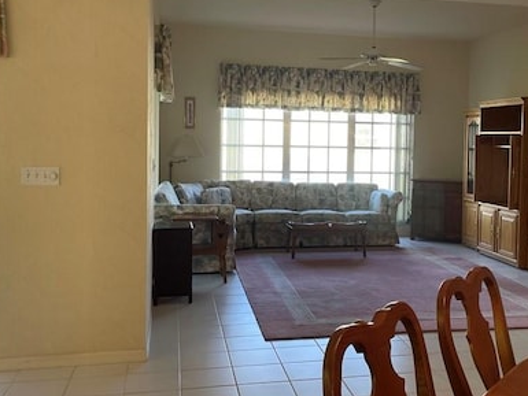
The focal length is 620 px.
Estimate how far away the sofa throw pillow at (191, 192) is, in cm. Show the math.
Endpoints: (174, 189), (204, 189)
Actual span ≈ 35.1 cm
Span in pixels = 204 − 174 = 30 px
Distance = focal length × actual span ÷ span in pixels = 620 × 35.1 ÷ 30 = 725.4 cm
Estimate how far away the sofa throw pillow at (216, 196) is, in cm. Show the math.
Endpoints: (200, 196), (232, 195)
Actual span ≈ 38.0 cm
Span in pixels = √((232 − 200)² + (196 − 195)²) = 32 px
Distance = focal length × actual span ÷ span in pixels = 620 × 38.0 ÷ 32 = 736.2 cm
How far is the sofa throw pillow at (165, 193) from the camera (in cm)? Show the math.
Endpoints: (154, 199), (179, 199)
Actual span ≈ 24.8 cm
Span in pixels = 179 − 154 = 25 px
Distance = focal length × actual span ÷ span in pixels = 620 × 24.8 ÷ 25 = 615.0 cm
